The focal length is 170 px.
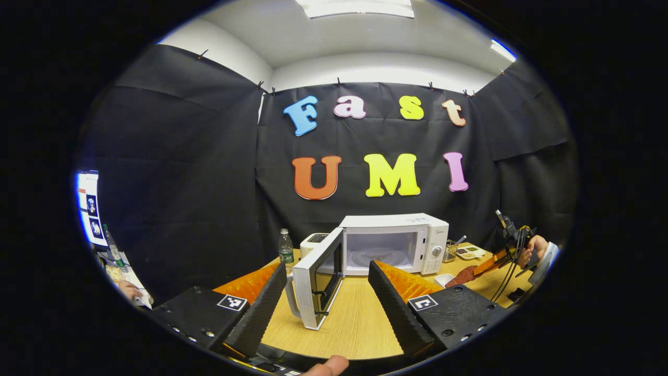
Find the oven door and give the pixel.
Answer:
(318, 282)

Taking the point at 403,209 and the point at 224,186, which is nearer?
the point at 224,186

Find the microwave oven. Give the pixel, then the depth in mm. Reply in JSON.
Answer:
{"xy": [396, 240], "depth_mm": 587}

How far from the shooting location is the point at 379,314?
30.9cm

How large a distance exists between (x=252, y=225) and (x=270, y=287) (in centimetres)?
92.9

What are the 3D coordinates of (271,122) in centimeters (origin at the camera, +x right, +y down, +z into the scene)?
(-41.5, -54.5, 102.3)

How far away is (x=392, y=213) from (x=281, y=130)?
3.046 ft

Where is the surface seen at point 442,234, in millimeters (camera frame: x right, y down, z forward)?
(371, 161, 446)

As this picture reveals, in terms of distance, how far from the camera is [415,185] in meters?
0.901

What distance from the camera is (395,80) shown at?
96.1cm

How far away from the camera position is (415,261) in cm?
47.9

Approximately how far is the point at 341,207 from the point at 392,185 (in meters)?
0.332

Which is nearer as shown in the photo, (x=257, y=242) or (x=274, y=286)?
(x=274, y=286)

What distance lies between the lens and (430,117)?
910mm

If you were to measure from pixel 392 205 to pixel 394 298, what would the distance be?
2.941 feet

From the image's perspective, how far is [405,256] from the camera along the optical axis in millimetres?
565

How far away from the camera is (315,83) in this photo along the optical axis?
1052 millimetres

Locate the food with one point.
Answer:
(464, 274)

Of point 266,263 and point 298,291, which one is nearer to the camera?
point 298,291

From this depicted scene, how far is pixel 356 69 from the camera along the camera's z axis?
999 mm
